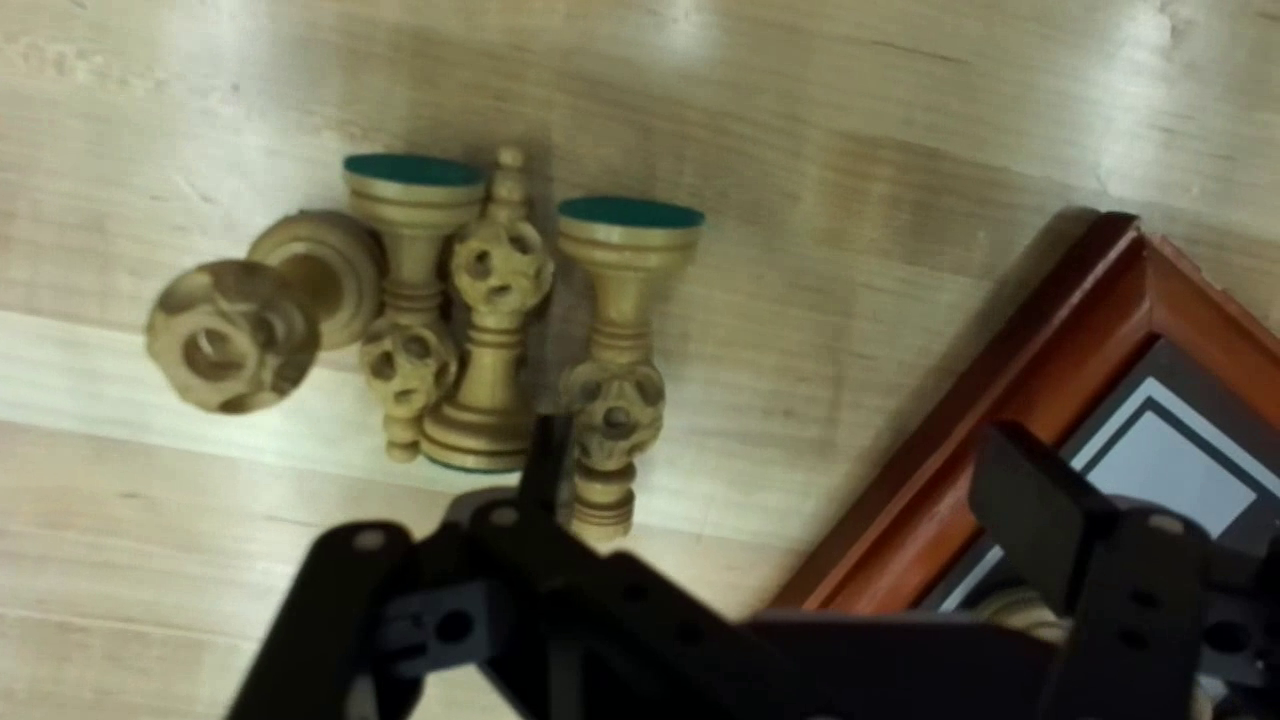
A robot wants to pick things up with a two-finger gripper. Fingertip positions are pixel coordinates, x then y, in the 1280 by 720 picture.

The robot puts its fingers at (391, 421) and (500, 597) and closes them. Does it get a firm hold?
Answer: No

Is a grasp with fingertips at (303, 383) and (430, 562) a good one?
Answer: No

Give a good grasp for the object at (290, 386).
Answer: [[210, 199], [363, 405]]

